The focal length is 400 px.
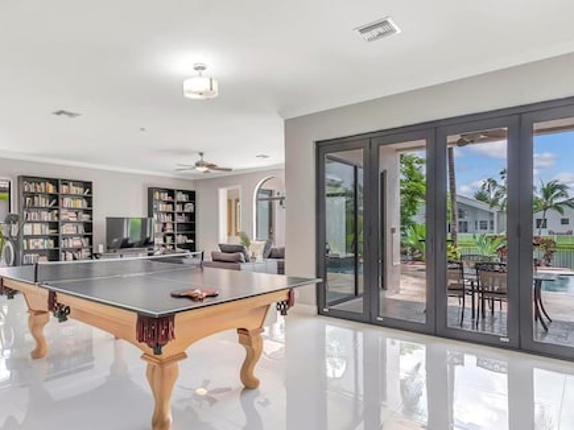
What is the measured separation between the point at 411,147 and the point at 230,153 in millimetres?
4535

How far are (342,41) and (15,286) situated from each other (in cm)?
355

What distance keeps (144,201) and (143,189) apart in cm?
32

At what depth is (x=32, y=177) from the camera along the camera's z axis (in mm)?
8081

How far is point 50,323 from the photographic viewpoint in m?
4.55

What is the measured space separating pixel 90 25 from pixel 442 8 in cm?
266

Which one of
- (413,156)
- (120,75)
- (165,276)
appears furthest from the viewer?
(413,156)

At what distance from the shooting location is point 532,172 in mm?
4044

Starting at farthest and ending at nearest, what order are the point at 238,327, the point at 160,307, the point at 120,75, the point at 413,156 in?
the point at 413,156 → the point at 120,75 → the point at 238,327 → the point at 160,307

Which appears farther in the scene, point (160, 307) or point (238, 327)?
point (238, 327)

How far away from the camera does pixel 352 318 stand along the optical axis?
508 centimetres

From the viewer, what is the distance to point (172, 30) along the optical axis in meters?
3.20

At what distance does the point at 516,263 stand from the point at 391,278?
1.37 meters

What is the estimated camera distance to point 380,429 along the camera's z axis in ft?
7.79

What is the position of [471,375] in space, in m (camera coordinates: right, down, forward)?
(1.48, 1.31, 3.31)

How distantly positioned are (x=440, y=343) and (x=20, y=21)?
4.74m

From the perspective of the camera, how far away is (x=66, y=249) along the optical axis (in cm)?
873

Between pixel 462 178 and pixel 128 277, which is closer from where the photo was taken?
pixel 128 277

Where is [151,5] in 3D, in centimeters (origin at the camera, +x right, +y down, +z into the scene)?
(-98, -148, 283)

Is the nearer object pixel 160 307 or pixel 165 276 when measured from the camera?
pixel 160 307

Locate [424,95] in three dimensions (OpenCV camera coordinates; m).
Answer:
(1.48, -1.29, 4.63)

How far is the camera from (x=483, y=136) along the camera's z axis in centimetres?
434

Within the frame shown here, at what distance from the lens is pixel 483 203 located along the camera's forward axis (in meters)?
4.31
